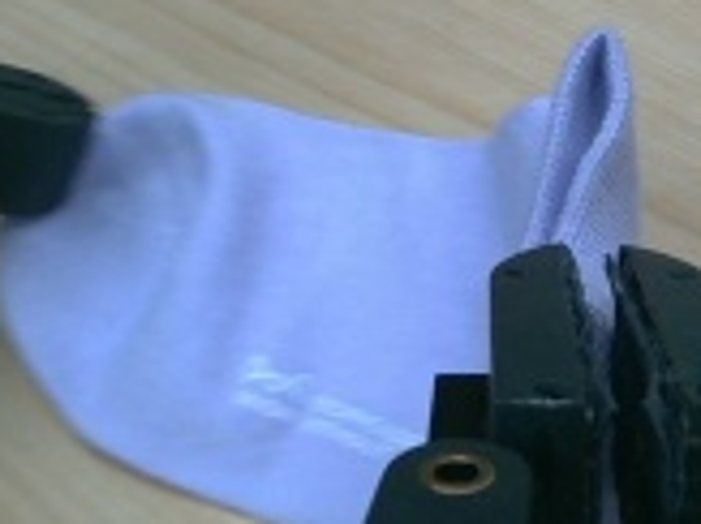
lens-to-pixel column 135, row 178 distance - 22 cm
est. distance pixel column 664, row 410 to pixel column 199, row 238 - 14 cm
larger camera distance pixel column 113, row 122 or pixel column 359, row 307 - Pixel column 113, row 122
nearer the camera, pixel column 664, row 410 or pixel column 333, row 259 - Pixel column 664, row 410
